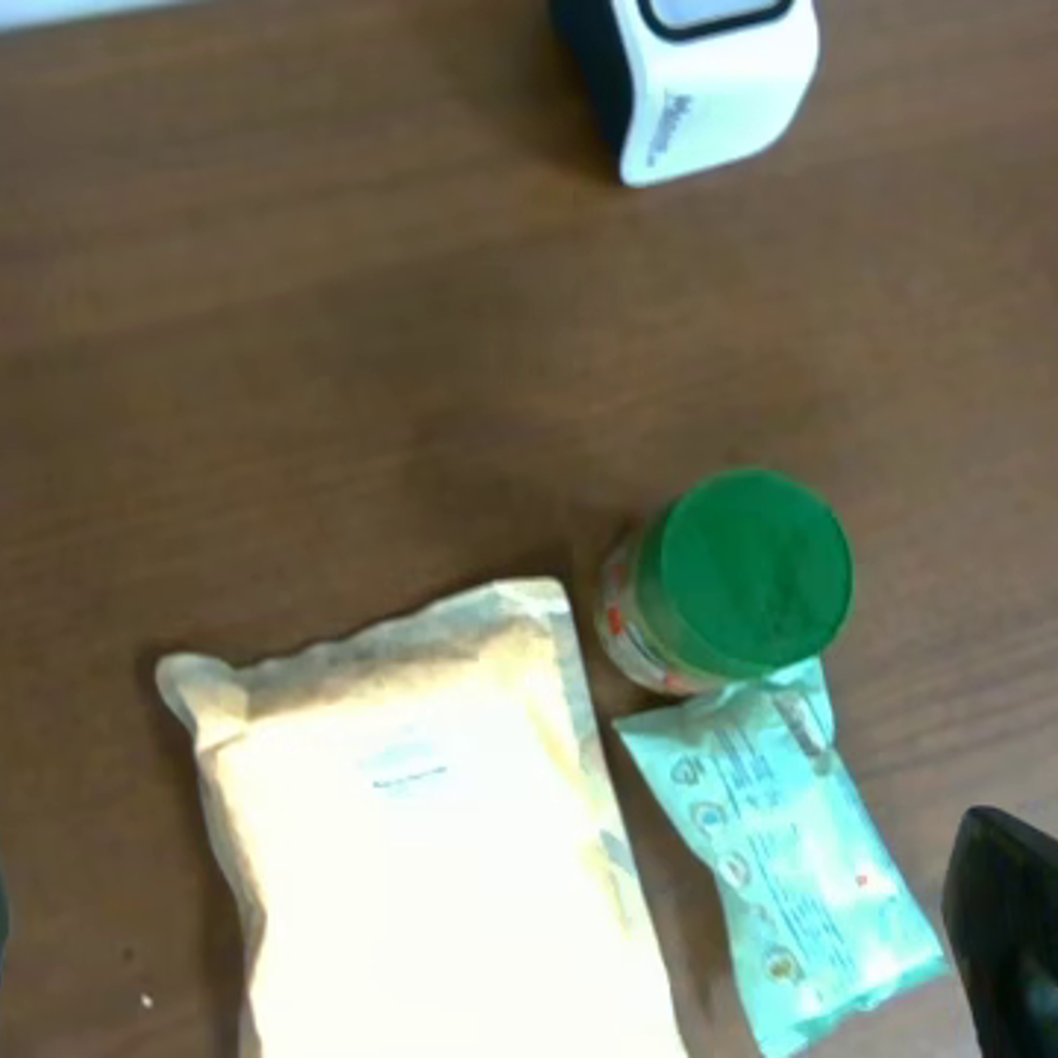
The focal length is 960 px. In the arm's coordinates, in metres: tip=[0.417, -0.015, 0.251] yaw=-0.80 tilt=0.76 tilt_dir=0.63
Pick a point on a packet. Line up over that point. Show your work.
Packet: pixel (409, 803)
Where the gripper would land: (382, 833)
Error right in the picture ≈ 0.008 m
Error up in the picture ≈ 0.010 m
Picture right, in the arm's axes = (cos(yaw), sin(yaw)) = (cos(-0.80), sin(-0.80)) = (0.697, -0.717)
Picture up, in the arm's axes = (-sin(yaw), cos(yaw)) = (0.717, 0.697)
Move = error right × picture right + error up × picture up = 0.008 × (0.697, -0.717) + 0.010 × (0.717, 0.697) = (0.013, 0.001) m
New position = tip + move = (0.417, -0.015) + (0.013, 0.001) = (0.430, -0.014) m
Length of the move = √(0.013² + 0.001²) = 0.013 m
Lined up already (within 0.02 m)? 0.013 < 0.02, so yes
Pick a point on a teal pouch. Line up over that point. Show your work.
Teal pouch: pixel (836, 944)
Where the gripper would land: (382, 833)
Error right in the picture ≈ 0.153 m
Error up in the picture ≈ -0.036 m
Picture right, in the arm's axes = (cos(yaw), sin(yaw)) = (cos(-0.80), sin(-0.80)) = (0.697, -0.717)
Picture up, in the arm's axes = (-sin(yaw), cos(yaw)) = (0.717, 0.697)
Move = error right × picture right + error up × picture up = 0.153 × (0.697, -0.717) + (-0.036) × (0.717, 0.697) = (0.081, -0.135) m
New position = tip + move = (0.417, -0.015) + (0.081, -0.135) = (0.498, -0.150) m
Length of the move = √(0.081² + (-0.135)²) = 0.157 m
Lined up already (within 0.02 m)? 0.157 ≥ 0.02, so no
